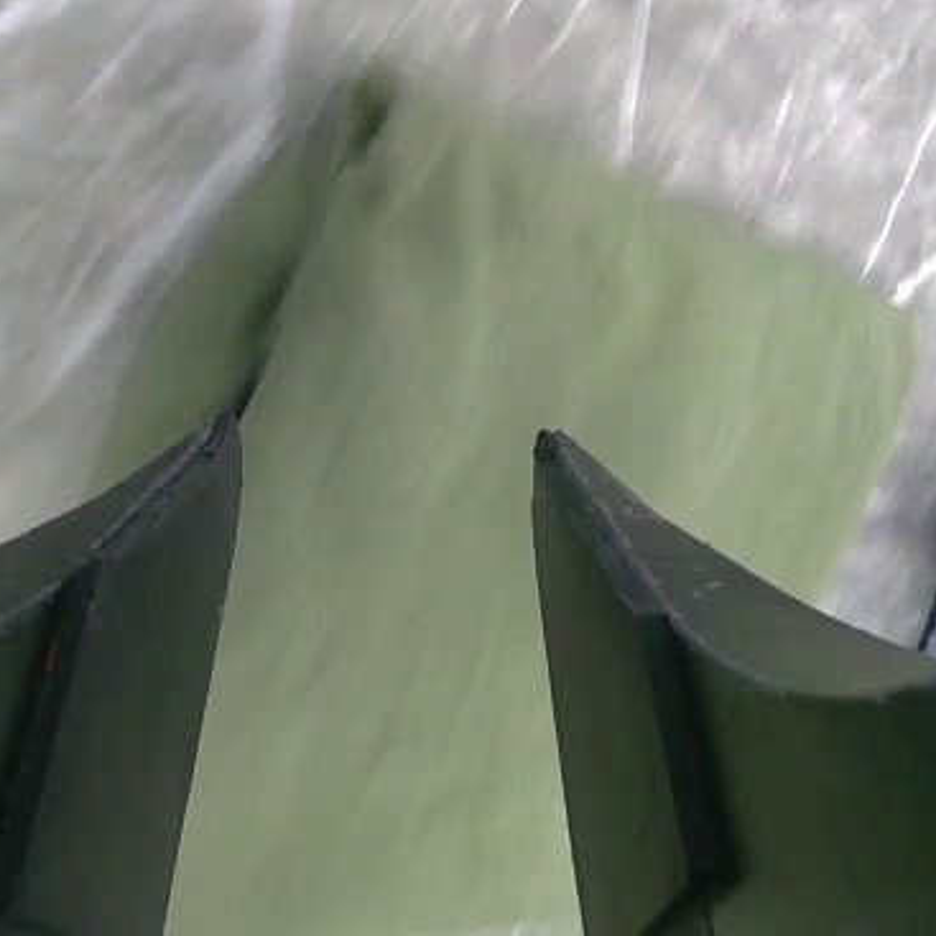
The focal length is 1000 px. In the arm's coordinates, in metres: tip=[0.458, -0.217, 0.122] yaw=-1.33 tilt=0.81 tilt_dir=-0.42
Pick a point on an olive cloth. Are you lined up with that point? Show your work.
Olive cloth: at (488, 286)
Spot straight below the gripper: (168, 305)
Offset right in the picture ≈ 0.088 m
Offset up in the picture ≈ -0.005 m
Picture right, in the arm's axes = (cos(yaw), sin(yaw)) = (cos(-1.33), sin(-1.33)) = (0.238, -0.971)
Picture up, in the arm's axes = (-sin(yaw), cos(yaw)) = (0.971, 0.238)
Move = offset right × picture right + offset up × picture up = 0.088 × (0.238, -0.971) + (-0.005) × (0.971, 0.238) = (0.016, -0.087) m
Goal = tip + move = (0.458, -0.217) + (0.016, -0.087) = (0.474, -0.304) m
Length of the move = √(0.016² + (-0.087)²) = 0.088 m
Lined up (within 0.02 m)? 0.088 ≥ 0.02, so no
